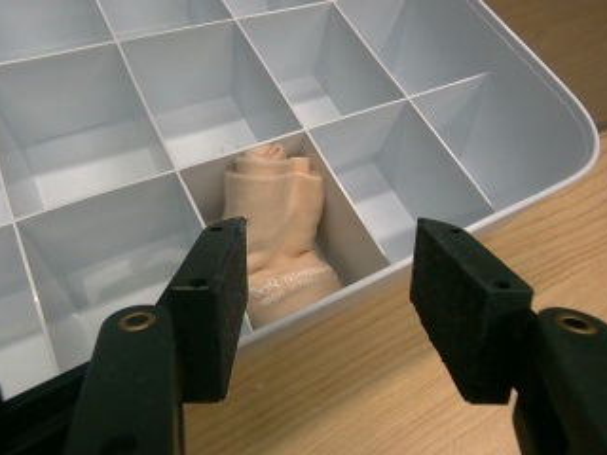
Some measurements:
the rolled peach cloth camera distance - 186 millimeters
range to the white compartment tray at (552, 105) - 209 millimeters
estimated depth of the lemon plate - Lemon plate not found
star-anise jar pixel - No star-anise jar visible
